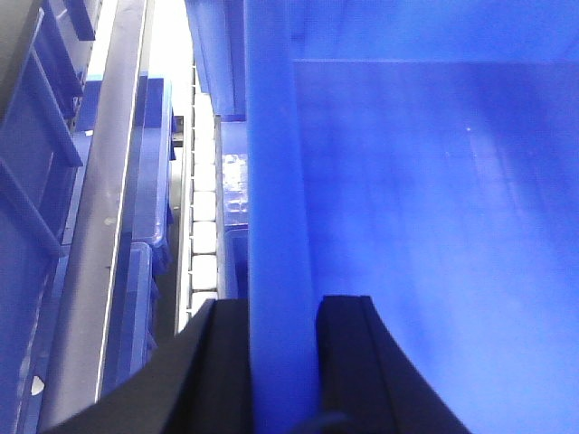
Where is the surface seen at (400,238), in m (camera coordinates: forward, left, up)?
(0.286, -0.078, -0.026)

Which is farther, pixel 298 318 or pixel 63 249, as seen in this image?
pixel 63 249

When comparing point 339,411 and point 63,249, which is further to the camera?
point 63,249

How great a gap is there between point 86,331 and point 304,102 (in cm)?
24.8

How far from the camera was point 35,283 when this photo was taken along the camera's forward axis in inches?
14.20

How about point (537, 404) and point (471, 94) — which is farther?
point (471, 94)

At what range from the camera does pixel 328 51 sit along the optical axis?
0.335 m

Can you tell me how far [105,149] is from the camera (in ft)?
1.553

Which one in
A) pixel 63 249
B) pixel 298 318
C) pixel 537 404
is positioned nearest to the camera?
pixel 298 318

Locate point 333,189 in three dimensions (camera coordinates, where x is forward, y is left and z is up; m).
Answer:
(0.301, -0.037, 0.005)

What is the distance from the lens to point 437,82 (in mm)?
338

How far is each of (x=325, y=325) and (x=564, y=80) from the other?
0.343 metres

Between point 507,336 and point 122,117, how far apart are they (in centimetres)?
42.6

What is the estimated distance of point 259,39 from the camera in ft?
0.511

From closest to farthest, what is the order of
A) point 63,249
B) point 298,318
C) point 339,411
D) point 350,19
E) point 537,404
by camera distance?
point 339,411 < point 298,318 < point 537,404 < point 350,19 < point 63,249

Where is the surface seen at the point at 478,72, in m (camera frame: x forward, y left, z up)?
(0.344, -0.153, 0.095)

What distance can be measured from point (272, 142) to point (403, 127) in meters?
0.213

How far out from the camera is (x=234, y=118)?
394 mm

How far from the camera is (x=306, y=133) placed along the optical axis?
31.9cm

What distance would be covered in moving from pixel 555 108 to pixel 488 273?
14.9 centimetres

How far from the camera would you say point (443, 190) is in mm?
303

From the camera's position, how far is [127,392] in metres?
0.074

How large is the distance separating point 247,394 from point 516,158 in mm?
300
